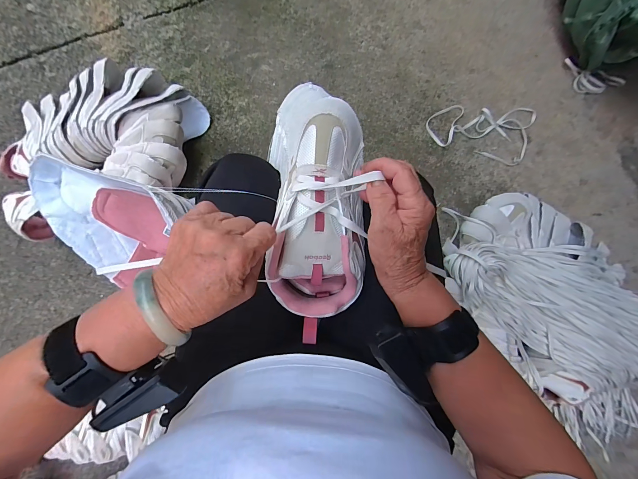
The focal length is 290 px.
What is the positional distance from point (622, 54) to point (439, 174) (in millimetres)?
479

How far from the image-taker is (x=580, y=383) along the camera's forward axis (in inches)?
24.71

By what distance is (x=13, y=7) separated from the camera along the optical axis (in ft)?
2.907

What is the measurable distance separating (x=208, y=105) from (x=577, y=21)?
0.980m

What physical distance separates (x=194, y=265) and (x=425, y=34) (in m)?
0.946

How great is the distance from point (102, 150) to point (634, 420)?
1.512 meters

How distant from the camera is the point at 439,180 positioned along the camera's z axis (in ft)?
2.622

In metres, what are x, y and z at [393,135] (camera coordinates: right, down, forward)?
(0.206, -0.286, 0.809)

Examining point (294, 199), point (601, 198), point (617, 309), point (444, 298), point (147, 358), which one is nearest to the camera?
point (147, 358)

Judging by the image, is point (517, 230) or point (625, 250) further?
point (625, 250)

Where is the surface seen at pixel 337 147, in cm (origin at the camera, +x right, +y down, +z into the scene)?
(2.0, -10.0, 32.1)

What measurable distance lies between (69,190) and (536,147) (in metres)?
1.027

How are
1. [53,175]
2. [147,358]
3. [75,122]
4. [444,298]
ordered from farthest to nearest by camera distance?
[75,122] → [53,175] → [444,298] → [147,358]

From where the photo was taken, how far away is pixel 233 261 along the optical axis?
21.5 cm

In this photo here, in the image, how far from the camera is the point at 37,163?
37.8 centimetres

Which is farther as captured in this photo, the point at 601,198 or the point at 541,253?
the point at 601,198

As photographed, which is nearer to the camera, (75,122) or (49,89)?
(75,122)

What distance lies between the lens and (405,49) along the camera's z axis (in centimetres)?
82.7

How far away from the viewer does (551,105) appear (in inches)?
31.42

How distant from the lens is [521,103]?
0.795 m

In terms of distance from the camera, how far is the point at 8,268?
84.8 cm

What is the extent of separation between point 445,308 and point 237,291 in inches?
6.98

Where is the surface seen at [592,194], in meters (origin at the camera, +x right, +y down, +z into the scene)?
(0.744, -0.122, 0.798)
